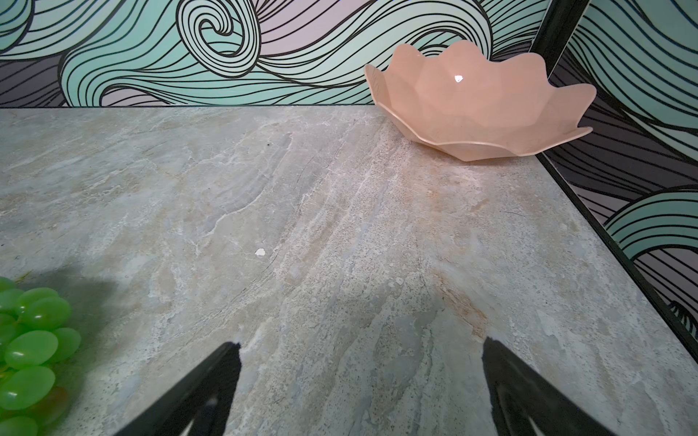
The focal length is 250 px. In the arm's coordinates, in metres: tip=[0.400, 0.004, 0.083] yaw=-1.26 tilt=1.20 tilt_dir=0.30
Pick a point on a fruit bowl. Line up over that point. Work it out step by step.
Fruit bowl: pixel (466, 105)
Going straight down, the gripper lands at: (353, 392)
Error right in the picture ≈ 0.167 m
Error up in the picture ≈ 0.333 m
Picture right, in the arm's axes = (cos(yaw), sin(yaw)) = (cos(-1.26), sin(-1.26)) = (0.306, -0.952)
Picture up, in the arm's axes = (-sin(yaw), cos(yaw)) = (0.952, 0.306)
Move = error right × picture right + error up × picture up = 0.167 × (0.306, -0.952) + 0.333 × (0.952, 0.306) = (0.368, -0.057) m
New position = tip + move = (0.400, 0.004) + (0.368, -0.057) = (0.768, -0.053) m
Length of the move = √(0.368² + (-0.057)²) = 0.372 m
Already lined up (within 0.02 m)? 0.372 ≥ 0.02, so no
